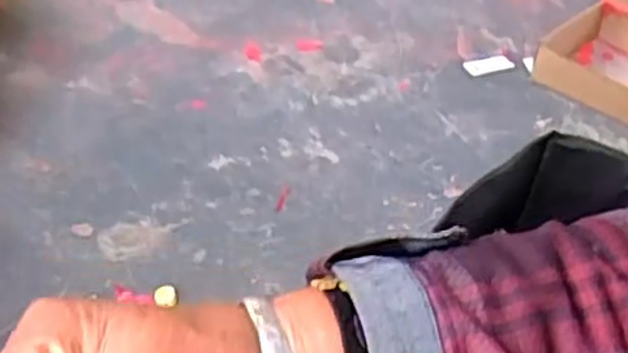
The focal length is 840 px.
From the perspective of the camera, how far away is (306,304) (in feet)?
1.026

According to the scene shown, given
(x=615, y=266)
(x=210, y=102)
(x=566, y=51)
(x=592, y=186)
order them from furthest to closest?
(x=566, y=51)
(x=210, y=102)
(x=592, y=186)
(x=615, y=266)

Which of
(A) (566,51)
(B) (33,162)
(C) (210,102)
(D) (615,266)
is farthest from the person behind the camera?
(A) (566,51)

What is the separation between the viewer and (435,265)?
13.19 inches

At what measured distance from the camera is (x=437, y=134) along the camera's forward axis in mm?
1397

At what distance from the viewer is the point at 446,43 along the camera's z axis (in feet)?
5.439

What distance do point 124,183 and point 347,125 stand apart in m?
0.384

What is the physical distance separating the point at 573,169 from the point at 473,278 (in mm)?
764

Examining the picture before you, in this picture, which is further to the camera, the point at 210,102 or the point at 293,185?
the point at 210,102

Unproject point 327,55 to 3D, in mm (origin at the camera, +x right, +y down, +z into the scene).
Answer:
(28, -233, 1641)

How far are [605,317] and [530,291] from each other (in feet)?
0.108

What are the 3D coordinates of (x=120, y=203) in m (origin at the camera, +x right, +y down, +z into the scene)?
(-0.275, 0.040, 1.217)

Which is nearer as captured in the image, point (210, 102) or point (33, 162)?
point (33, 162)

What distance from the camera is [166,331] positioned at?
27.8 centimetres

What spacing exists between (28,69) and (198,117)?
33.2cm

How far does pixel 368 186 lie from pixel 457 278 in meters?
0.909

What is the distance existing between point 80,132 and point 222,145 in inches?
8.62

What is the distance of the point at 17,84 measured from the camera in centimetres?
145.2

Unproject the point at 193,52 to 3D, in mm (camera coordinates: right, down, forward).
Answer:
(-227, -234, 1621)

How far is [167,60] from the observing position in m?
1.569

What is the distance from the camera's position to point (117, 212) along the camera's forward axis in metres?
1.193

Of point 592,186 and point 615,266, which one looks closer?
point 615,266

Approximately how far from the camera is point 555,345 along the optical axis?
0.326 metres
